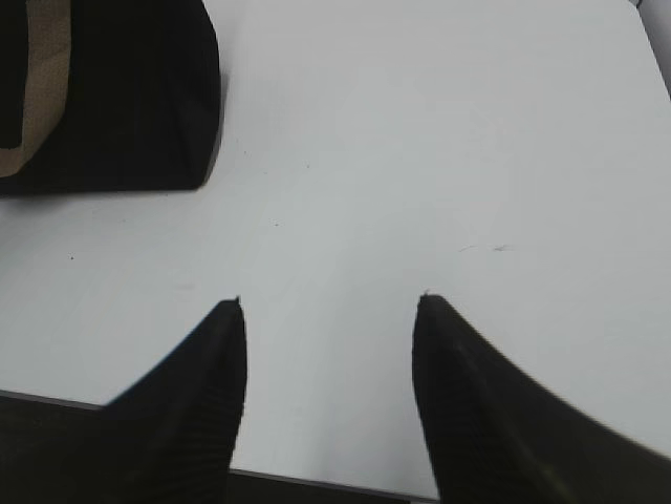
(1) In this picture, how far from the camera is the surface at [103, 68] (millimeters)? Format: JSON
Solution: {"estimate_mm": 338}
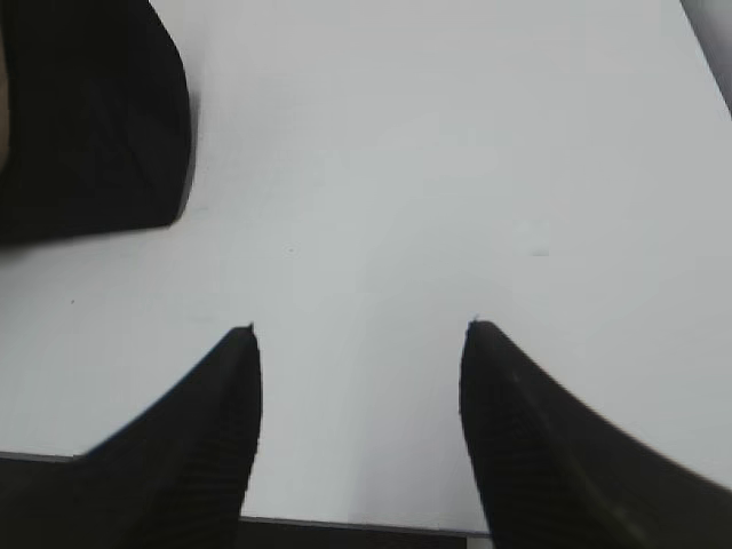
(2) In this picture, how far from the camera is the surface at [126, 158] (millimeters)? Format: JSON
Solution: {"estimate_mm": 366}
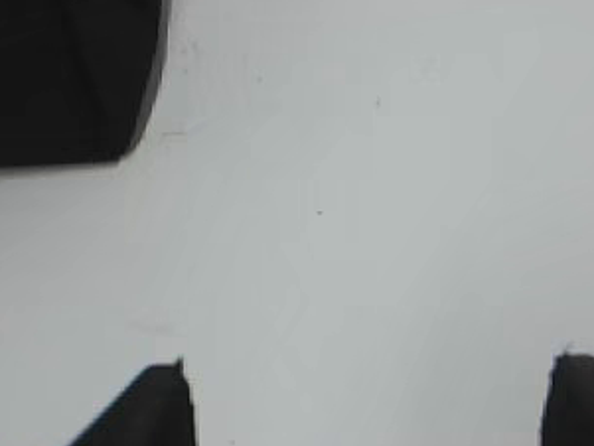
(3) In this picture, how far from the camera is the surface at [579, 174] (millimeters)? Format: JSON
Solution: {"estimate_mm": 382}
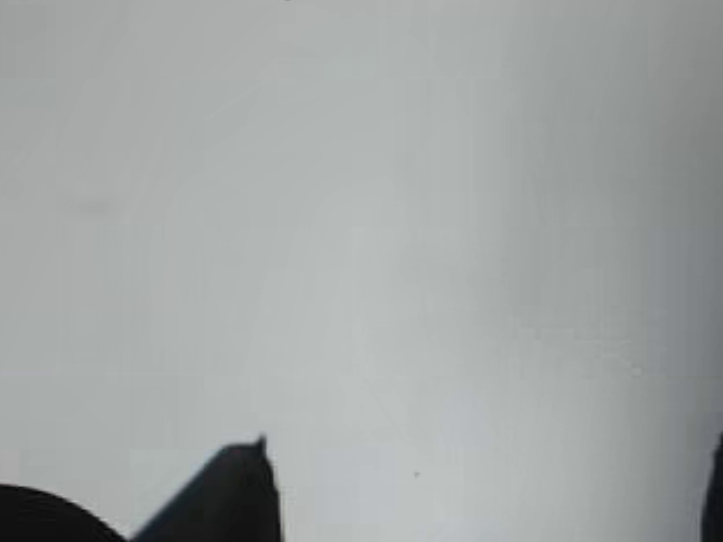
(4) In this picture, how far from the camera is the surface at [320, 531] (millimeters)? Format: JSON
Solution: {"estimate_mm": 337}
